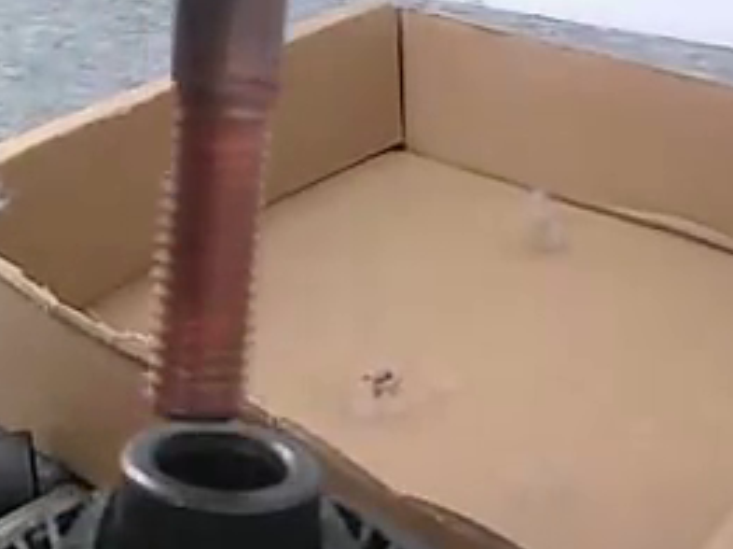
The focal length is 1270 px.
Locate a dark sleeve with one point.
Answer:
(208, 491)

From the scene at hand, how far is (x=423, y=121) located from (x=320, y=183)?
0.108ft

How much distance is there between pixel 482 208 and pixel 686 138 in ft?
0.18

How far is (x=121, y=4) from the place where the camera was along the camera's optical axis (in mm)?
462

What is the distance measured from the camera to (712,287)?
303mm

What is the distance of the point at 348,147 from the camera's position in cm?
34.4

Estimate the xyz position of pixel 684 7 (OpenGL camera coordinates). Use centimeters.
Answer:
(11.1, 9.4, -45.6)

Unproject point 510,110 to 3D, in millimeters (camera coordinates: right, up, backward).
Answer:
(37, 42, -330)

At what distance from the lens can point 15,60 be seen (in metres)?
0.42

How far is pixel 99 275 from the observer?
0.29 m

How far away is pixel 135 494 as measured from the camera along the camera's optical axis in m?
0.12

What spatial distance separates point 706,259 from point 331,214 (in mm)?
92

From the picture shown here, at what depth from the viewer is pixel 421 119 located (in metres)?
0.35

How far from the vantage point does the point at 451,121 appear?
13.46 inches
